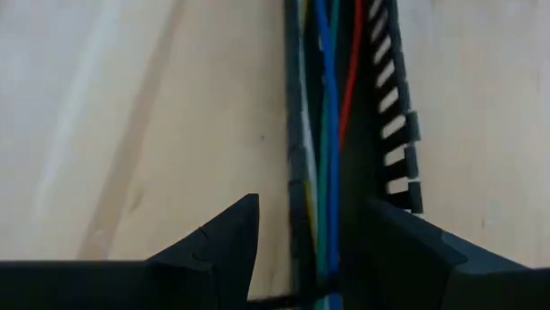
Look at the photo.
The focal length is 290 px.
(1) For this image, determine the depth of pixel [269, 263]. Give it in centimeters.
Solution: 15.1
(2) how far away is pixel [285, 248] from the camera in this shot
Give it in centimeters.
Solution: 15.4
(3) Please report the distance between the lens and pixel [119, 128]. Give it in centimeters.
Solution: 16.6
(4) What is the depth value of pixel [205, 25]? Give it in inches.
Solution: 7.3
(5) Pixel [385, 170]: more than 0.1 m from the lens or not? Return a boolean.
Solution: True
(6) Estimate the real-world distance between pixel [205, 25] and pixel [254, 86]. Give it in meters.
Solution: 0.053
